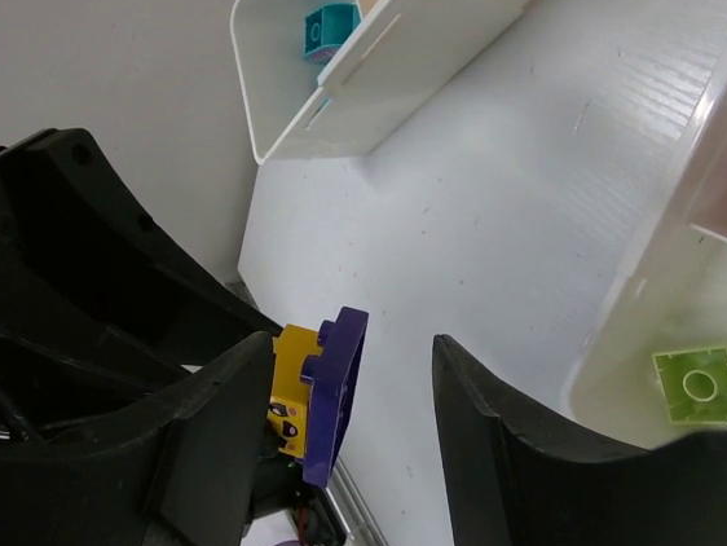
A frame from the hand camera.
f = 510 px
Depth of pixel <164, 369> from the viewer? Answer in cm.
Approximately 16 cm.
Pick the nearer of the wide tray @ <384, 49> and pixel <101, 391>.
Pixel <101, 391> is the nearer one.
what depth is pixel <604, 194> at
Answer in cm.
26 cm.
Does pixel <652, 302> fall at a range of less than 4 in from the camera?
No
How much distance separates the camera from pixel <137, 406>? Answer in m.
0.09 m or so.
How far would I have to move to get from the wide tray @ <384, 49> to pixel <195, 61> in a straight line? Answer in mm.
Close to 321 mm.
